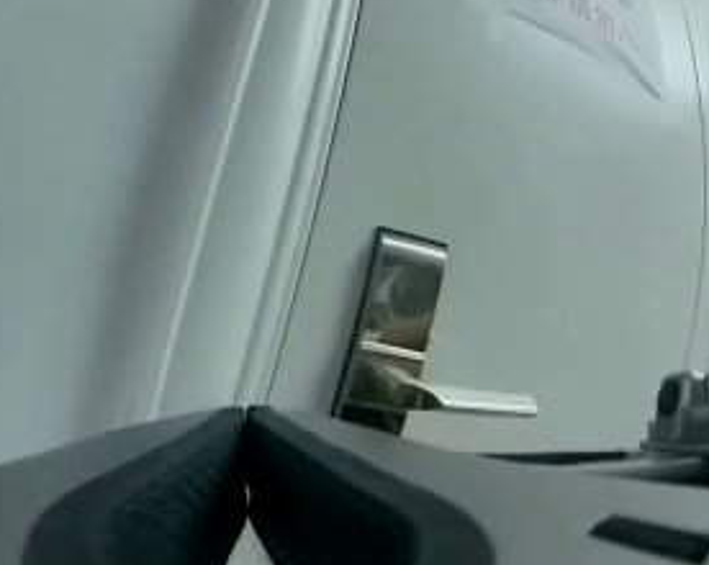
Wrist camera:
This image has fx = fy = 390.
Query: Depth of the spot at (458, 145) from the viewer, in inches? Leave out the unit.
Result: 14.7
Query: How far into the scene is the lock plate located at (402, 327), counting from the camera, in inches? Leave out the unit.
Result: 13.9
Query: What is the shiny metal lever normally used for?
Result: It is used to unlatch and open the door.
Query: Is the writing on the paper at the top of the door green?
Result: No, it is reddish or pink.
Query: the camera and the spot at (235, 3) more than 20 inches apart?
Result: nope
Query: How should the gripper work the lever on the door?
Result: Press down on its free end.
